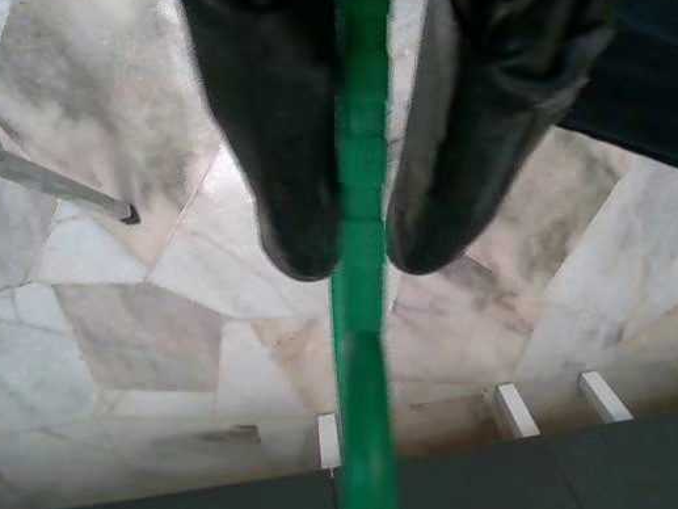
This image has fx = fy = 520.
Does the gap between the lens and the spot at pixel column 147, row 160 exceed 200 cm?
Nope

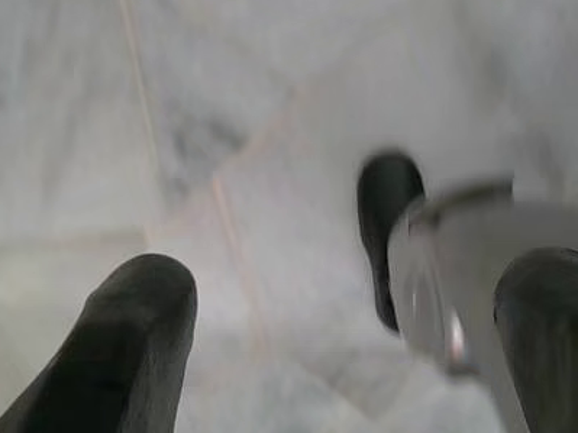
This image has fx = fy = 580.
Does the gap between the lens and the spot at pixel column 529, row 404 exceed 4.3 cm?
Yep

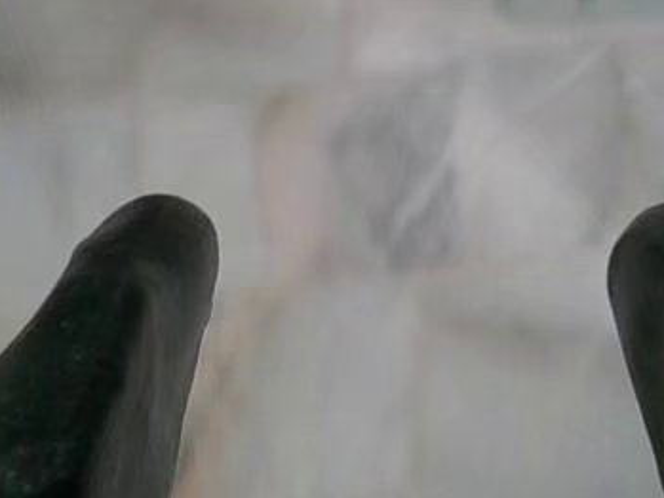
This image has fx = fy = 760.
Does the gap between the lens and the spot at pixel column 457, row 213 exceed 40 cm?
Yep

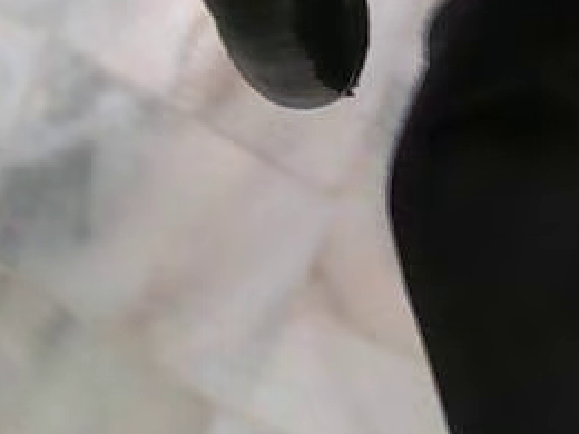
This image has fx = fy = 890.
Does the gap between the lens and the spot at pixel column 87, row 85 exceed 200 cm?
Nope

